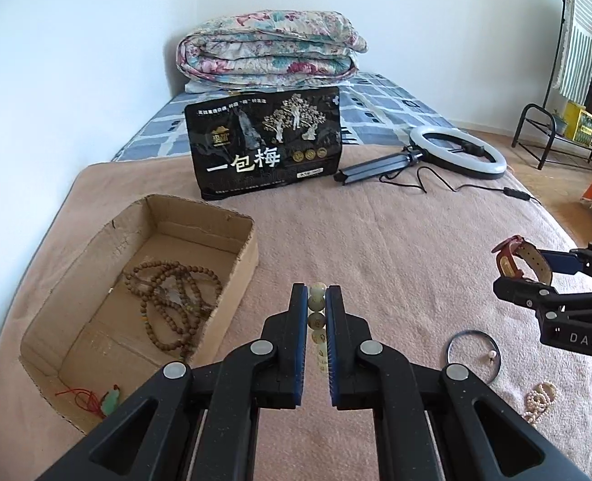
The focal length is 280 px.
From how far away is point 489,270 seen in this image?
309mm

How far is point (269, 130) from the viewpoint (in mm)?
389

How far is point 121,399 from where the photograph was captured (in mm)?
188

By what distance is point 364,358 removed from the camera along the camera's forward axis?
2.94 inches

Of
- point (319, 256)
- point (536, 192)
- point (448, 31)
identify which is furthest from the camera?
point (448, 31)

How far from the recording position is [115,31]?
0.46 m

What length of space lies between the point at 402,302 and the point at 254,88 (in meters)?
0.99

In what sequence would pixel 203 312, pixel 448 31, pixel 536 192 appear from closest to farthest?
pixel 203 312
pixel 536 192
pixel 448 31

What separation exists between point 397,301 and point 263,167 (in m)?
0.27

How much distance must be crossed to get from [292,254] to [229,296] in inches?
4.58

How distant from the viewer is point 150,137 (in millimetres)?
648

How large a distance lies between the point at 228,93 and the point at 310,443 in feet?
3.48

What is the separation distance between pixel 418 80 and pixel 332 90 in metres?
1.46

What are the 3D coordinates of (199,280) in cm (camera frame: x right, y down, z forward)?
(-10.7, 4.5, 29.7)

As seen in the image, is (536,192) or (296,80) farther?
(536,192)

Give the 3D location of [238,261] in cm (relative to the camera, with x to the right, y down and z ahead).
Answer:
(-5.0, 1.8, 24.3)

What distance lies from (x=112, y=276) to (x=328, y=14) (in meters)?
1.09

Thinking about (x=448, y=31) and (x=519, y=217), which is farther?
(x=448, y=31)

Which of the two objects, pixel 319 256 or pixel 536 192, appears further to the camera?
pixel 536 192

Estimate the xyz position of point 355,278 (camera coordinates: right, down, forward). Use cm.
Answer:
(6.7, 4.4, 31.0)

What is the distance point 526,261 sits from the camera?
7.22 inches

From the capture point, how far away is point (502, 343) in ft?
0.76

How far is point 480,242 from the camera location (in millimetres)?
350
